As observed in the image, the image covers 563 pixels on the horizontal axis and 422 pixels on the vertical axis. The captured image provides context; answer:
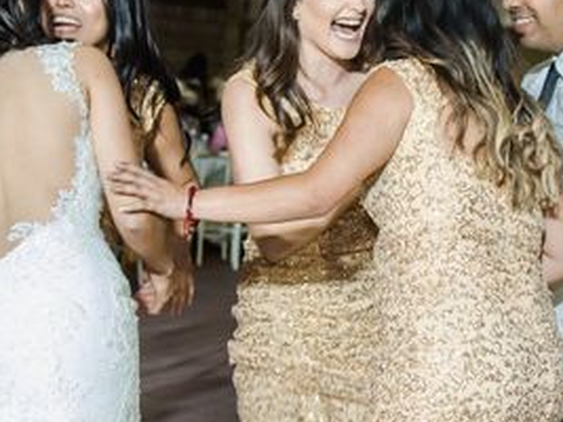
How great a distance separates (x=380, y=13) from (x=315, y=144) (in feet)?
1.68

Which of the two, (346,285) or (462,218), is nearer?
(462,218)

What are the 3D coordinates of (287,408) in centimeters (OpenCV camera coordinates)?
(1, 36, 311)

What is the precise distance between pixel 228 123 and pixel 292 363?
0.46 m

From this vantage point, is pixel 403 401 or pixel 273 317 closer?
pixel 403 401

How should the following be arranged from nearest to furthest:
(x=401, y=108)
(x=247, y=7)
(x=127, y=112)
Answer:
(x=401, y=108) → (x=127, y=112) → (x=247, y=7)

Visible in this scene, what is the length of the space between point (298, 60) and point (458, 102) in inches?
26.0

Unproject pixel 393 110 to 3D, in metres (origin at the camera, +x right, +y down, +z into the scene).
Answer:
(0.16, -0.15, 2.47)

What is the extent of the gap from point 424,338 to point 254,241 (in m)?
0.66

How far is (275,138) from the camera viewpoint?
3.07 meters

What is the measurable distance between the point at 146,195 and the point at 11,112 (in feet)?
1.42

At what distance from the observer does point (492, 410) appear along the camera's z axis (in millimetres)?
2489

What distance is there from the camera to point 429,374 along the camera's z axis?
8.17 ft

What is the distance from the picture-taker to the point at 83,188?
2893 mm

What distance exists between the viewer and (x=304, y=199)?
8.16ft

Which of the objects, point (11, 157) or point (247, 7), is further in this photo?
point (247, 7)

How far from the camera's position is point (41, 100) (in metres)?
2.84

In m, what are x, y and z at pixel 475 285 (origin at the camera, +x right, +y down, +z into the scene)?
(0.29, 0.11, 2.49)

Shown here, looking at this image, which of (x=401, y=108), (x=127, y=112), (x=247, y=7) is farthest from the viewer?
(x=247, y=7)

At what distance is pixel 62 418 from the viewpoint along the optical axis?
2.83m

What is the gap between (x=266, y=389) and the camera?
123 inches

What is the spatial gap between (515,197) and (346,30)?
0.65 meters

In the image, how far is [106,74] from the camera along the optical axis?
2876 mm
